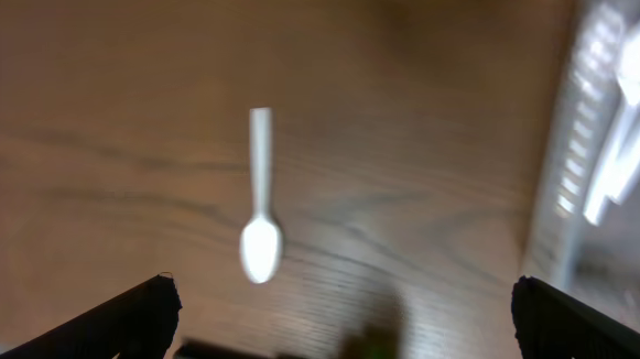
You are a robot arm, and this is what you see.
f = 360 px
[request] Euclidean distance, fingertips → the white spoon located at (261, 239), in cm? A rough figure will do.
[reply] 28 centimetres
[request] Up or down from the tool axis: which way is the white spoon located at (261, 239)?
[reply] down
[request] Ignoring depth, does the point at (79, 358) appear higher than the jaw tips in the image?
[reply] no
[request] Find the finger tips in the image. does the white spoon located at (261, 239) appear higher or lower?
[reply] higher
